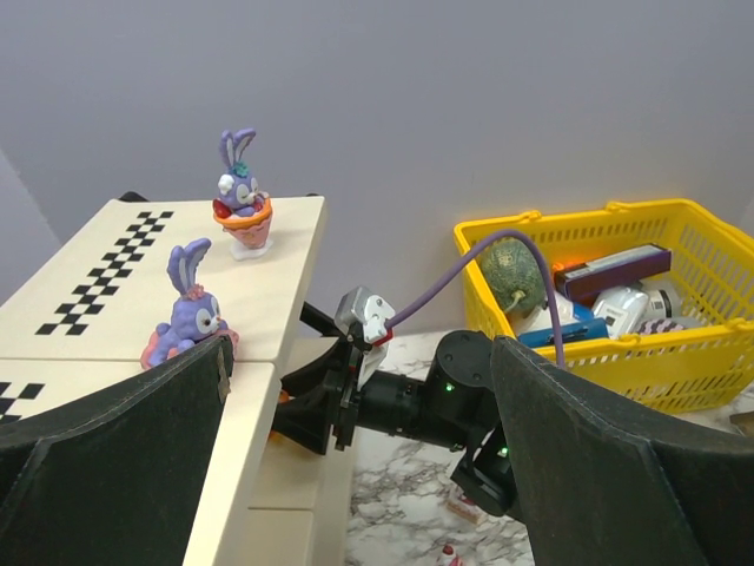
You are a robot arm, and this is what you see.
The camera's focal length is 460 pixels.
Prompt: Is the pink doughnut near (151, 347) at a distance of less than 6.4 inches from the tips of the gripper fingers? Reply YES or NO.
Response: NO.

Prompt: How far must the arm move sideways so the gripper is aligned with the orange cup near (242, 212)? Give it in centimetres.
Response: I'd say 10.9 centimetres to the left.

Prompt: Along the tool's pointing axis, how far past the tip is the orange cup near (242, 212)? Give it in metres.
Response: I'd say 0.215 metres.

